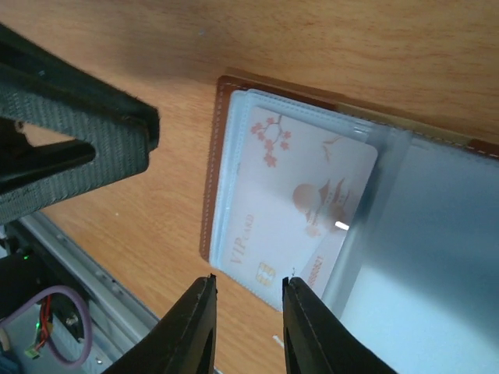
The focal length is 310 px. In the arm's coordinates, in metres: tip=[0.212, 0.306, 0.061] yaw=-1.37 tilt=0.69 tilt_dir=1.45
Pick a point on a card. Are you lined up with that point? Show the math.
Card: at (300, 199)
Where the gripper would land if lowered straight down: (309, 248)
Offset right in the picture ≈ -0.004 m
Offset up in the picture ≈ 0.020 m
Picture right, in the arm's axes = (cos(yaw), sin(yaw)) = (cos(-1.37), sin(-1.37)) = (0.199, -0.980)
Picture up, in the arm's axes = (-sin(yaw), cos(yaw)) = (0.980, 0.199)
Move = offset right × picture right + offset up × picture up = -0.004 × (0.199, -0.980) + 0.020 × (0.980, 0.199) = (0.019, 0.008) m
Target = tip + move = (0.212, 0.306) + (0.019, 0.008) = (0.231, 0.314) m
Length of the move = √(0.019² + 0.008²) = 0.021 m
Lined up (within 0.02 m)? 0.021 ≥ 0.02, so no
